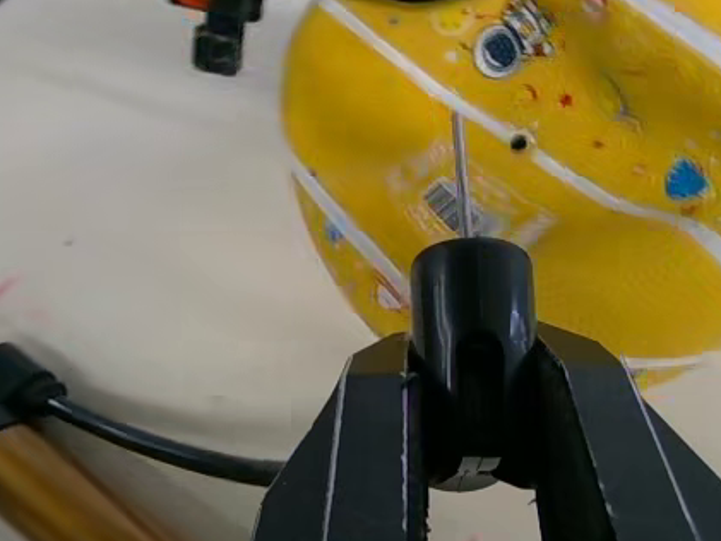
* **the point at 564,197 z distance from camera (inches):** 8.1
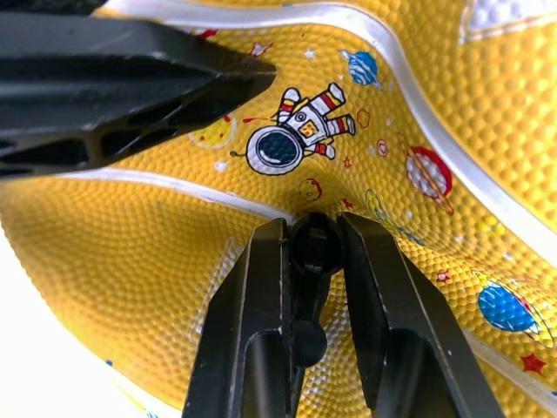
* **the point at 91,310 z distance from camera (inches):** 3.4
